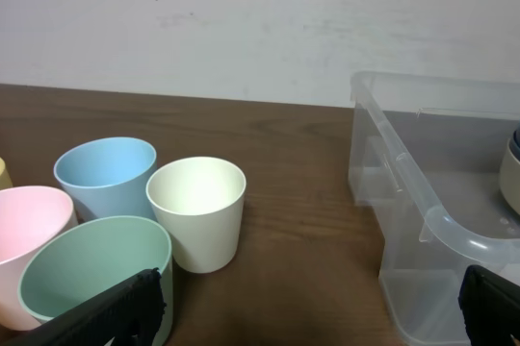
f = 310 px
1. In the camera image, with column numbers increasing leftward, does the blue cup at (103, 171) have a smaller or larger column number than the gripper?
larger
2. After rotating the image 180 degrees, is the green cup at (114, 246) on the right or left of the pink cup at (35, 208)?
left
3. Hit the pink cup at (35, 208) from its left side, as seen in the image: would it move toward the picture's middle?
yes
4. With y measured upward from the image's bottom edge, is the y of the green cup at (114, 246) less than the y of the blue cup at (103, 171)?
yes
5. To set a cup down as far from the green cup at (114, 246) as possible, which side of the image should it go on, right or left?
right
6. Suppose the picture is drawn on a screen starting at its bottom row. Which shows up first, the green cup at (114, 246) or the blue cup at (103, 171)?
the green cup
